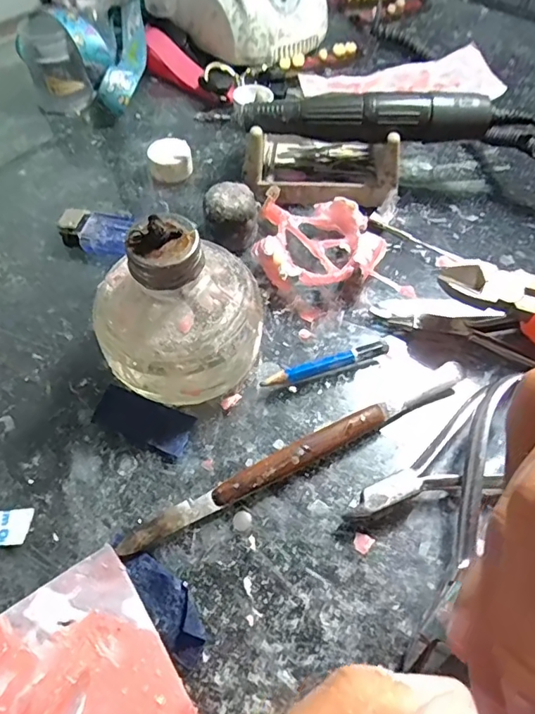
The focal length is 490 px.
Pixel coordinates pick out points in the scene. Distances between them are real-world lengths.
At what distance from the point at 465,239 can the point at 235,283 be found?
0.538 feet

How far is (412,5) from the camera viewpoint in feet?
1.53

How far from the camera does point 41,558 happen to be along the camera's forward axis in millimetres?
196

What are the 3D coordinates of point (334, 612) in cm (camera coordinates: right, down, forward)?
(2.6, 10.0, 19.0)

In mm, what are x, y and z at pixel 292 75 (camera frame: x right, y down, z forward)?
(20, -228, 395)

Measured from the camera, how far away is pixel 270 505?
0.21 m

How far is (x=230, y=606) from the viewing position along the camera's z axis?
190mm

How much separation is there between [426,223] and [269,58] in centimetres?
20.4

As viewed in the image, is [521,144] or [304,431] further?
[521,144]

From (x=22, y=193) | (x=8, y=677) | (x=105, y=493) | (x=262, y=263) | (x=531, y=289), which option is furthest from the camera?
(x=22, y=193)

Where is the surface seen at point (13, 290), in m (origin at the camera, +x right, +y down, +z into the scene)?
(-0.143, -0.037, 0.274)

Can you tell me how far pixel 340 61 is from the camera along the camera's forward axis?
41.6 cm

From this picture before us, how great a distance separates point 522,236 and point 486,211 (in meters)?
0.03

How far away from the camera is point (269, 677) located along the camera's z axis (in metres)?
0.18

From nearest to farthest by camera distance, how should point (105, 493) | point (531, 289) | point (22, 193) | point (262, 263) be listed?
point (105, 493) < point (531, 289) < point (262, 263) < point (22, 193)

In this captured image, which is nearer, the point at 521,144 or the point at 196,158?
the point at 521,144

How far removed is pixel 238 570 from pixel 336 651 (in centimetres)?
4.7

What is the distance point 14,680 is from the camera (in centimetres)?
17.0

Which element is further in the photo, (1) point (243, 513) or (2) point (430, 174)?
(2) point (430, 174)

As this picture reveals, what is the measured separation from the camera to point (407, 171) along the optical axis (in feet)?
1.09

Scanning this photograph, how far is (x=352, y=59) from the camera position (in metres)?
0.42

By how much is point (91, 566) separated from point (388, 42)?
0.46m

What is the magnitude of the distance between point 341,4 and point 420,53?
4.98 inches
